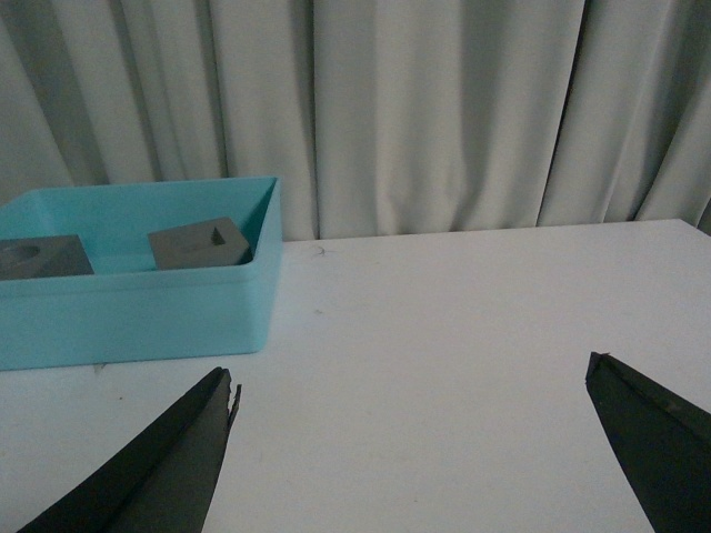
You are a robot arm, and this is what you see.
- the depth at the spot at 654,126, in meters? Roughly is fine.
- roughly 0.59 meters
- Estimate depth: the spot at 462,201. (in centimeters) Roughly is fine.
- roughly 64 centimeters
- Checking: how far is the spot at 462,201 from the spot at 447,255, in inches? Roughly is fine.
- roughly 4 inches
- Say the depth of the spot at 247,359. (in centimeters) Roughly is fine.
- roughly 43 centimeters
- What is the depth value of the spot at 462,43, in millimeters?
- roughly 525 millimeters
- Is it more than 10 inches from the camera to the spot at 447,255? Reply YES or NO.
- YES
